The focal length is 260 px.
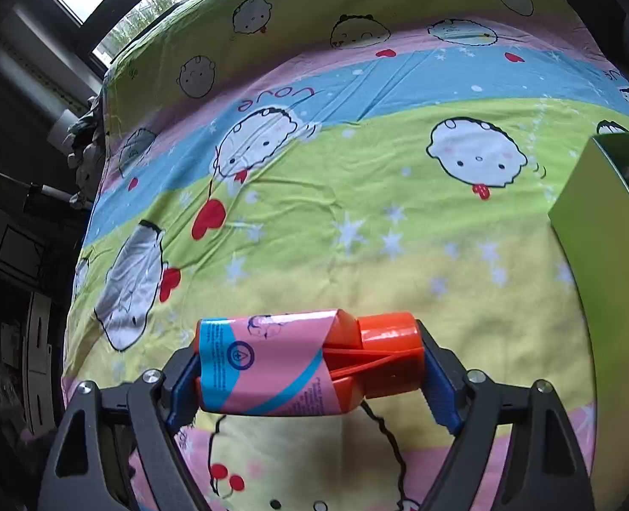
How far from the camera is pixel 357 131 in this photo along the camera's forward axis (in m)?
0.205

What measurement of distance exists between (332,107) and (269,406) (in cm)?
24.9

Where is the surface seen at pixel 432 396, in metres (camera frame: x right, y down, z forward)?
(0.042, 0.051, 0.077)

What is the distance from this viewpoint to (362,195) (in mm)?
178

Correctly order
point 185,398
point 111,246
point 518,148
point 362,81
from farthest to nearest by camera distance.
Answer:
point 111,246 → point 362,81 → point 518,148 → point 185,398

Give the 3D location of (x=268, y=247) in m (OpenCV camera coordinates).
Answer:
(-0.034, -0.006, 0.192)

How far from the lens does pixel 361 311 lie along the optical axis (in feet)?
0.487

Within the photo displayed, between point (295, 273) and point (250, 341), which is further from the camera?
point (295, 273)

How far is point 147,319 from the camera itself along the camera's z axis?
219mm

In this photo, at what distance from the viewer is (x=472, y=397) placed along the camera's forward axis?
2.48 inches

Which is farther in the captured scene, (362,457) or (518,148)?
(518,148)

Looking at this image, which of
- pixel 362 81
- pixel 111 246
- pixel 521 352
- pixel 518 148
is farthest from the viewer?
pixel 111 246

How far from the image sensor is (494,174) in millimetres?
144

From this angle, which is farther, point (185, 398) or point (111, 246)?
point (111, 246)

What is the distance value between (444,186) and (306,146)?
0.405 feet

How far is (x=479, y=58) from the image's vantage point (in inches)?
7.34

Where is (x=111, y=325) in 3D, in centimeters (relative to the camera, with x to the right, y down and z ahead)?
(-25.4, 8.8, 24.6)

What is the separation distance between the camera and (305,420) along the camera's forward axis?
13.4 cm

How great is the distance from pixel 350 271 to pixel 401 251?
0.110 feet

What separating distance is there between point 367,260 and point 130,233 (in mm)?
315

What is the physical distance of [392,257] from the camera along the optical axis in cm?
15.4

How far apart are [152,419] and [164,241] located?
0.239 m

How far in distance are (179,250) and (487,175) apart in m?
0.273
